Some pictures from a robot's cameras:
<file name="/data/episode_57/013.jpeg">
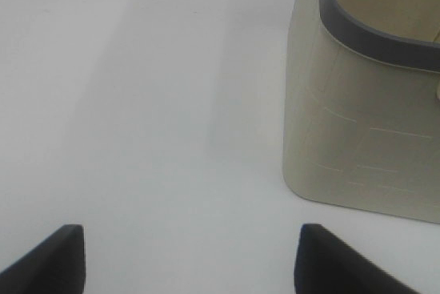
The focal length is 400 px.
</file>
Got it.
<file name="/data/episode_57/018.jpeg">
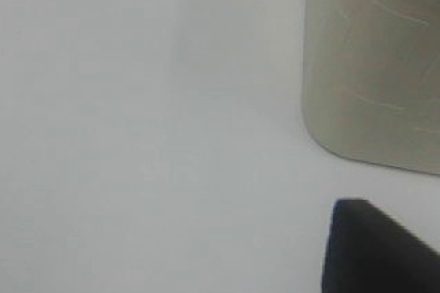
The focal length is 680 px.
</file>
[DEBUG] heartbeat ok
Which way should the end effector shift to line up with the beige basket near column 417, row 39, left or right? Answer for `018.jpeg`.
right
